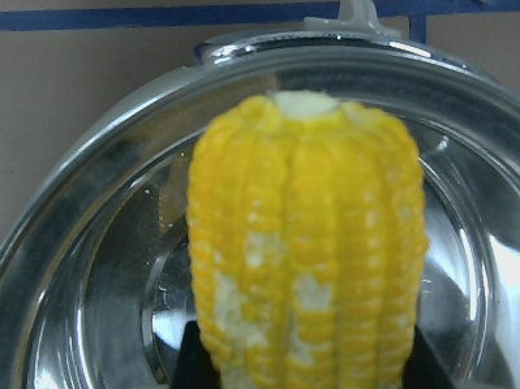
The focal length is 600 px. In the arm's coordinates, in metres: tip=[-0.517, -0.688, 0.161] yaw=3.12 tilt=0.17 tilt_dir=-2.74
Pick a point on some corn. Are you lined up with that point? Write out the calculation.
Corn: at (308, 243)
Where the gripper would land: (299, 355)
Error right in the image ≈ -0.004 m
Error up in the image ≈ 0.037 m
Image right, in the arm's axes = (cos(yaw), sin(yaw)) = (cos(3.12), sin(3.12)) = (-1.000, 0.022)
Image up, in the arm's axes = (-sin(yaw), cos(yaw)) = (-0.022, -1.000)
Move = error right * image right + error up * image up = -0.004 * (-1.000, 0.022) + 0.037 * (-0.022, -1.000) = (0.003, -0.037) m
Target = tip + move = (-0.517, -0.688) + (0.003, -0.037) = (-0.514, -0.725) m
Length of the move = sqrt(0.003^2 + (-0.037)^2) = 0.037 m
Lined up (within 0.02 m)? 0.037 >= 0.02, so no
